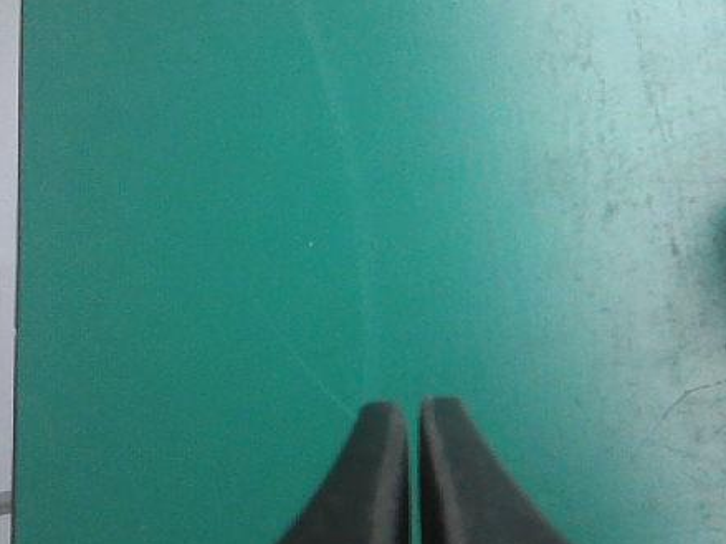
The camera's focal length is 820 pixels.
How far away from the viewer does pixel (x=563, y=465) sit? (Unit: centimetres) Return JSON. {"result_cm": 36.3}
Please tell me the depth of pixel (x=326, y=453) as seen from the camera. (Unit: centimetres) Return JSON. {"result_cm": 39.7}
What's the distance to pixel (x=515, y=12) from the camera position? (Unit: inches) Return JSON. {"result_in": 16.6}
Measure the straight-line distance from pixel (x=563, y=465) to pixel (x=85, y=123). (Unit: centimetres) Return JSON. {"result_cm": 32.9}
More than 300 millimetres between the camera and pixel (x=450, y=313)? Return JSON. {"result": true}
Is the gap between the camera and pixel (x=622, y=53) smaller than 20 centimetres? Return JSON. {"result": false}
